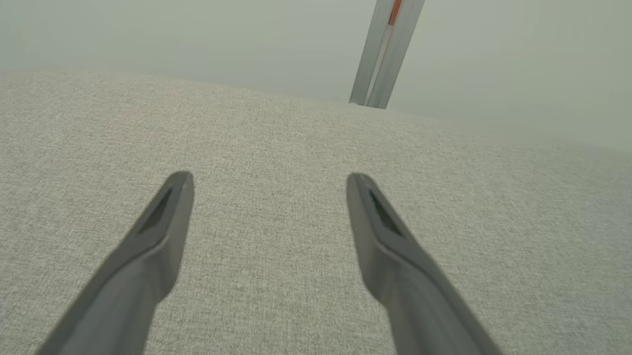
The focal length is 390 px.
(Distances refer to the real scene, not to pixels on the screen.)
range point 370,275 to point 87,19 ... 786 mm
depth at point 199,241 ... 231 mm
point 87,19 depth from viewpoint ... 653 mm
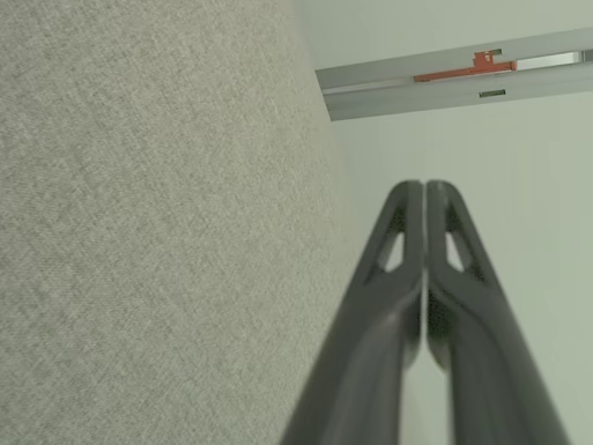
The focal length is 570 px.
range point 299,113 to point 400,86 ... 401 mm
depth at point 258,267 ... 303 mm
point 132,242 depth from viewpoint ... 222 mm
